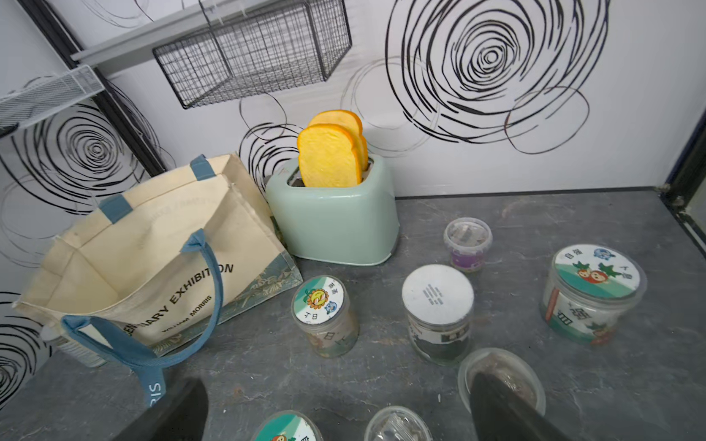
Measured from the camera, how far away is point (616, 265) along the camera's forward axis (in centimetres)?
34.2

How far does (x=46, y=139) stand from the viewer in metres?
0.608

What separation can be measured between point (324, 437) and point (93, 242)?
0.455 m

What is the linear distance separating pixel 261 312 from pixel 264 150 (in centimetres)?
39.9

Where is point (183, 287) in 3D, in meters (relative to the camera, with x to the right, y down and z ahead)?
(-0.234, 0.086, 0.377)

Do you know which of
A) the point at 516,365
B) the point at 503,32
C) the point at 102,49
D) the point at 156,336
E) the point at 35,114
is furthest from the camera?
the point at 102,49

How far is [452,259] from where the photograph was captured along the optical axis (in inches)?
18.66

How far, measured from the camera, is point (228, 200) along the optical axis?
0.392 metres

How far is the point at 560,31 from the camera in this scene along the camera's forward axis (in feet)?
1.460

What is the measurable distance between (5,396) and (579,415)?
3.272 feet

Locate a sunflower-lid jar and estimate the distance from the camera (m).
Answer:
(321, 312), 0.381 m

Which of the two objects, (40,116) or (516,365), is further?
(40,116)

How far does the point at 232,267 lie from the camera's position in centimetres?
42.9

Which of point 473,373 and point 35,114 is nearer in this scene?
point 473,373

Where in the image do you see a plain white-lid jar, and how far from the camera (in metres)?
[437,312], 0.332 metres

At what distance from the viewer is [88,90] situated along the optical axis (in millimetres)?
598

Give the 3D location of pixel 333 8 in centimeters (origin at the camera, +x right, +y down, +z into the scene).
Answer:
(-3.3, -31.8, 46.2)

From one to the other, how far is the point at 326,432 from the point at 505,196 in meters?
0.503

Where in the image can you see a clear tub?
(511,369)

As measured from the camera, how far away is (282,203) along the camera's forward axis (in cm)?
48.8
